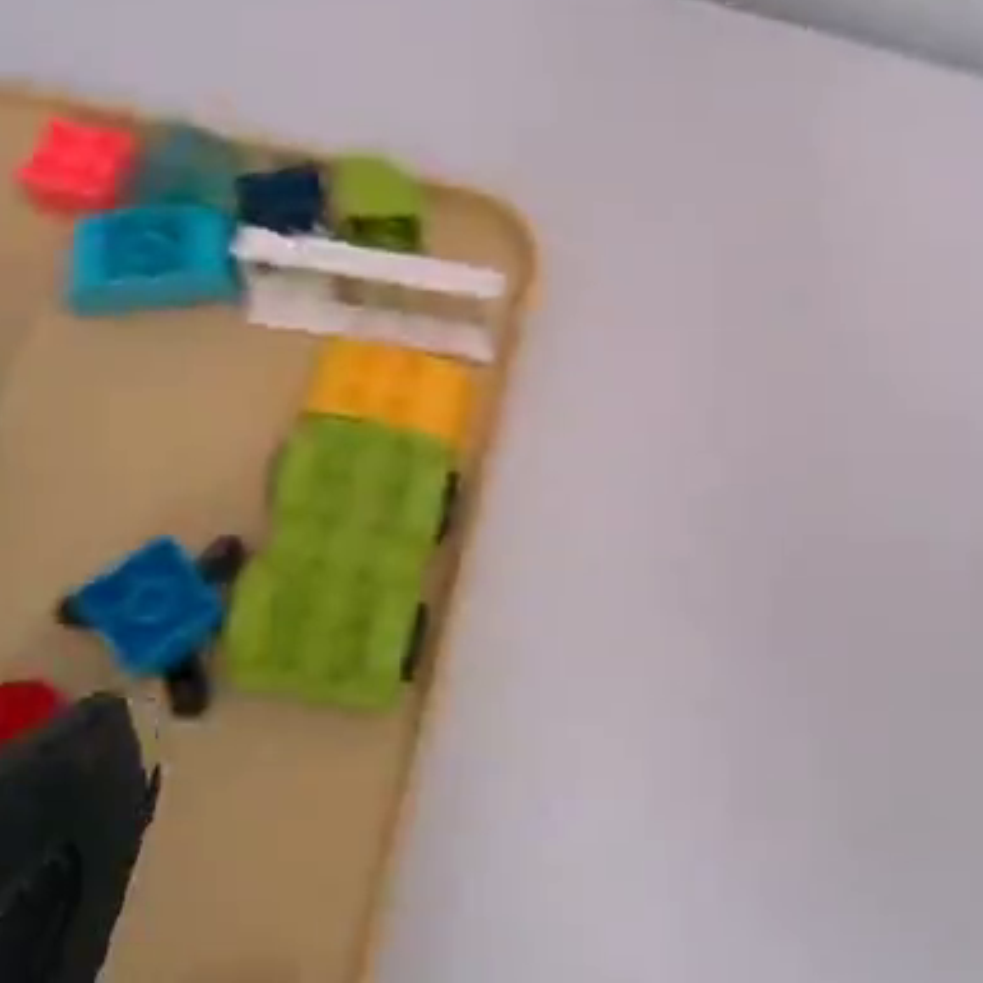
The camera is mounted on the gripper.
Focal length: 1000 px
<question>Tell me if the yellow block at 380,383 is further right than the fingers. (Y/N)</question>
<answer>N</answer>
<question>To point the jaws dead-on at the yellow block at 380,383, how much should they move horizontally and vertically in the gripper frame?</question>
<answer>9.0 cm to the left / 8.9 cm down</answer>
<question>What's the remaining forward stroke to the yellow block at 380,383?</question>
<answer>approximately 25.7 cm</answer>
